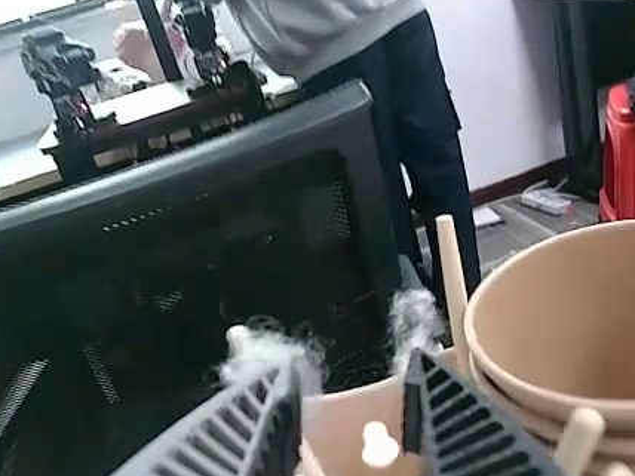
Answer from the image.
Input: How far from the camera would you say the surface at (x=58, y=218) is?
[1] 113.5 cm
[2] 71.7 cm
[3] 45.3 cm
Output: [3] 45.3 cm
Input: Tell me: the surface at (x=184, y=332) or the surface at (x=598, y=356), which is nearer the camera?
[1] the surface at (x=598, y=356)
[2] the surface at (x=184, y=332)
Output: [1] the surface at (x=598, y=356)
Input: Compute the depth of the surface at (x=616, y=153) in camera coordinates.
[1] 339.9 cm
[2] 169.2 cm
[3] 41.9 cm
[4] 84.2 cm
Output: [2] 169.2 cm
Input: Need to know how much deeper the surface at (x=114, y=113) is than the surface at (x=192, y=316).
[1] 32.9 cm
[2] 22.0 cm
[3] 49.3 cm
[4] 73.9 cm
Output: [4] 73.9 cm
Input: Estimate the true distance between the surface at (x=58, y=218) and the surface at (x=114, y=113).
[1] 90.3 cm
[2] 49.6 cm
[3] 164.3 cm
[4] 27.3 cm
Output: [1] 90.3 cm
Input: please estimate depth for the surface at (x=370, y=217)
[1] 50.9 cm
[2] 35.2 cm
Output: [1] 50.9 cm
